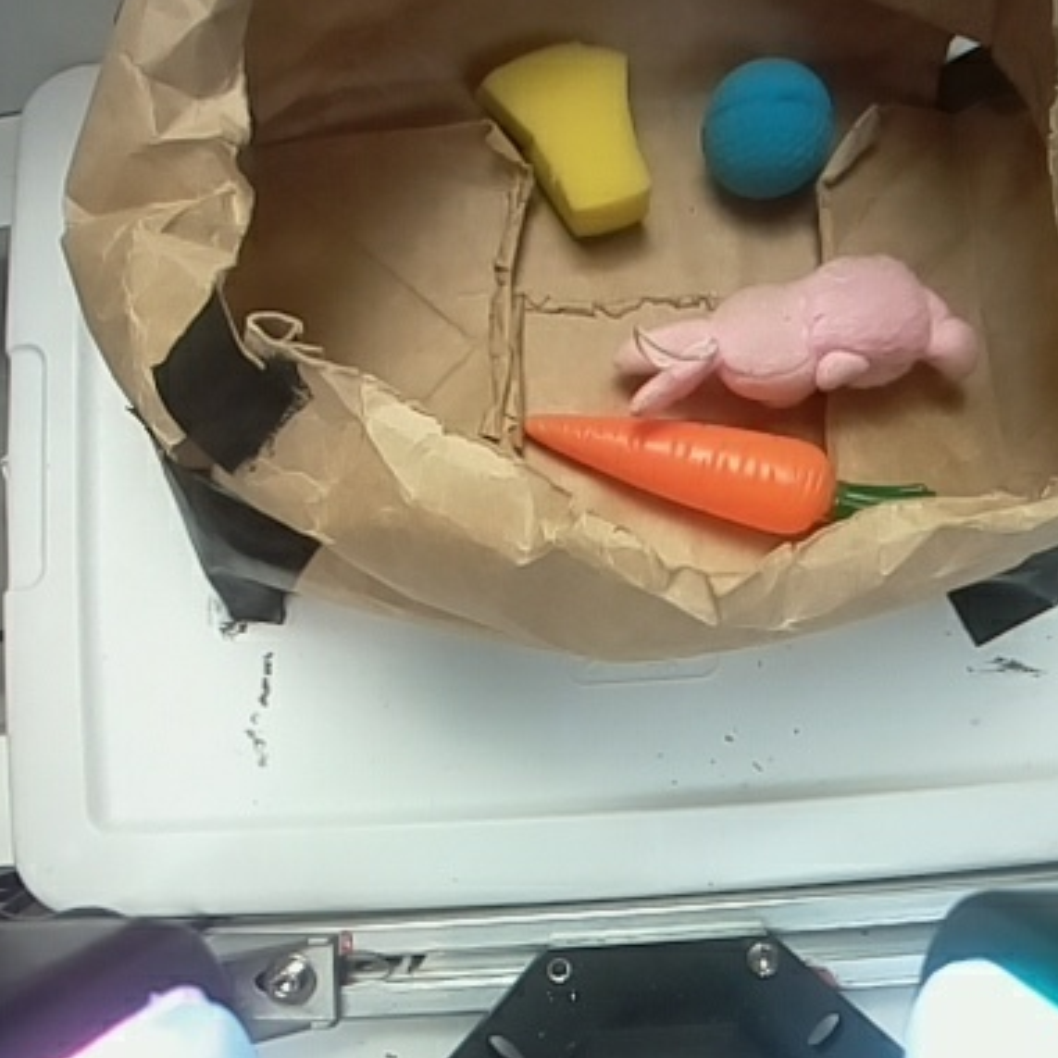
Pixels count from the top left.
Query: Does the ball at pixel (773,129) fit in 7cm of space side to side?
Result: Yep.
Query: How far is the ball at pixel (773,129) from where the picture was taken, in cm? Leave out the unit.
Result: 27.1
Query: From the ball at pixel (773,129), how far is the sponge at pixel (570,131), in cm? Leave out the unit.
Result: 6.2
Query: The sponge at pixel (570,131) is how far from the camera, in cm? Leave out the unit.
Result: 27.8
